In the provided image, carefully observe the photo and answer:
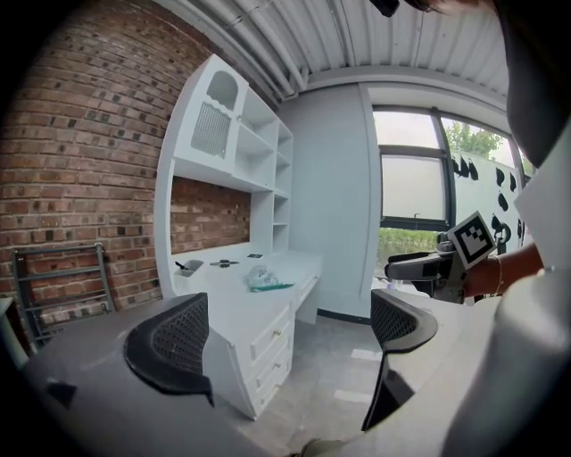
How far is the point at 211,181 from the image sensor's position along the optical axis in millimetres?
750

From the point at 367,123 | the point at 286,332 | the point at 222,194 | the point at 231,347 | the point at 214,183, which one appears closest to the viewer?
the point at 231,347

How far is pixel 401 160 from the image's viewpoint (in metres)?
1.193

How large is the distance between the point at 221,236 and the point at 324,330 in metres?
1.277

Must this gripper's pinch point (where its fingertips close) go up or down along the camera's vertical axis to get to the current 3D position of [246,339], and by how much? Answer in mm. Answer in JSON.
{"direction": "down", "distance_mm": 254}

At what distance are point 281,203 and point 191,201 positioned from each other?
2.540 feet

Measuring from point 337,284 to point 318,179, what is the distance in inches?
41.47

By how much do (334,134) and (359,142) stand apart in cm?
27.1

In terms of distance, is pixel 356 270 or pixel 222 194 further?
pixel 356 270

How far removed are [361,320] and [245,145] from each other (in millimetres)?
1937

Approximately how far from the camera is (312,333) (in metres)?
1.081

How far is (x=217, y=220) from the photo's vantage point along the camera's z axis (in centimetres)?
92.8

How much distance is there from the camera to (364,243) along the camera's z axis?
45.33 inches

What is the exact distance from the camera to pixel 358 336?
998mm

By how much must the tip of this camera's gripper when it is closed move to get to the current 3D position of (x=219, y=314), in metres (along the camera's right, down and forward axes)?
(-0.218, 0.209, 0.231)

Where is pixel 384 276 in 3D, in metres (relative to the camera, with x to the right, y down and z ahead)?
(1.075, 0.554, 1.312)

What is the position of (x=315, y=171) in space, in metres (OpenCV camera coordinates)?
(0.257, -0.559, 1.282)

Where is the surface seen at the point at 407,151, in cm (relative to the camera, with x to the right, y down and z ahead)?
(133.7, -87.2, 112.4)

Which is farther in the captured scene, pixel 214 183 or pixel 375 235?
pixel 375 235

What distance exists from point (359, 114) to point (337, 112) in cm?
24.3

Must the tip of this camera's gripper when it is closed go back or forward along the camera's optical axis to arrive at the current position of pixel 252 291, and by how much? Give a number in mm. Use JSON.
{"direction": "forward", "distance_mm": 390}

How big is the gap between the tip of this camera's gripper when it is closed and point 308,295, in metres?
1.295

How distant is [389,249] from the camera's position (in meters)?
1.296

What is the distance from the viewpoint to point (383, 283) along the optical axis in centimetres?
121.3

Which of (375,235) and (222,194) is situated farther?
(375,235)

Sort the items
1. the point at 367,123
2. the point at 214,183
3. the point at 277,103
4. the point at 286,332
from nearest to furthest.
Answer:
the point at 286,332, the point at 214,183, the point at 367,123, the point at 277,103

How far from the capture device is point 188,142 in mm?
408
